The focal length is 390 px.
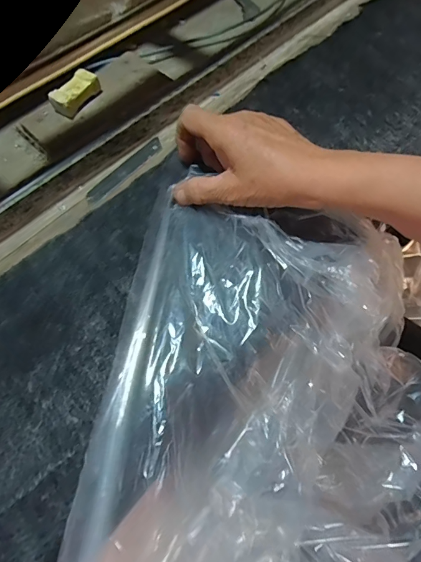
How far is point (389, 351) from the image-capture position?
1.225 ft

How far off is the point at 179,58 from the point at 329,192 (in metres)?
0.281

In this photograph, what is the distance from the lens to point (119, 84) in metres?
0.401

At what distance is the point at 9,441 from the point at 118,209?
201 mm

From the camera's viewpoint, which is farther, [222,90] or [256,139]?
[222,90]

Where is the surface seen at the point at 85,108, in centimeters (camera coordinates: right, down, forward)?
(-12.2, -16.8, 38.0)

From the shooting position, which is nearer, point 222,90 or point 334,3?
point 222,90

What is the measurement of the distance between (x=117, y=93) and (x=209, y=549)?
41.6 cm

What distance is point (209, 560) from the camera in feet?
0.960

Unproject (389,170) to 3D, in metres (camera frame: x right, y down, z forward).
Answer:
(0.120, -0.074, 0.261)

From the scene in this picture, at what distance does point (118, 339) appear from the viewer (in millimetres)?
299

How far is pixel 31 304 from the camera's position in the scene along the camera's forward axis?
31.4cm

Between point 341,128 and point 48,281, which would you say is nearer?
point 48,281

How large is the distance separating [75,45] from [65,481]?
31.1 centimetres

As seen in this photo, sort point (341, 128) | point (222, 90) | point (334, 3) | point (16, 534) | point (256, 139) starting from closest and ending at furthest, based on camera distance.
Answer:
point (16, 534)
point (256, 139)
point (341, 128)
point (222, 90)
point (334, 3)

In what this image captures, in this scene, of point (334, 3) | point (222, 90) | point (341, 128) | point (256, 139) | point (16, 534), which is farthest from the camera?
point (334, 3)

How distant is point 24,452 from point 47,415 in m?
0.026

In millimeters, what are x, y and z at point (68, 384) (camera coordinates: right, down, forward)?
(-104, 75, 284)

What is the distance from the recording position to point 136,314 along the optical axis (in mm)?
306

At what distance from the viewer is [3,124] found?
398 mm

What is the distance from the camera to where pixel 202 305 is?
0.996ft

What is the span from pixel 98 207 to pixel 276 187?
16.3 cm

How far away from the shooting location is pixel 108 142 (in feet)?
1.187
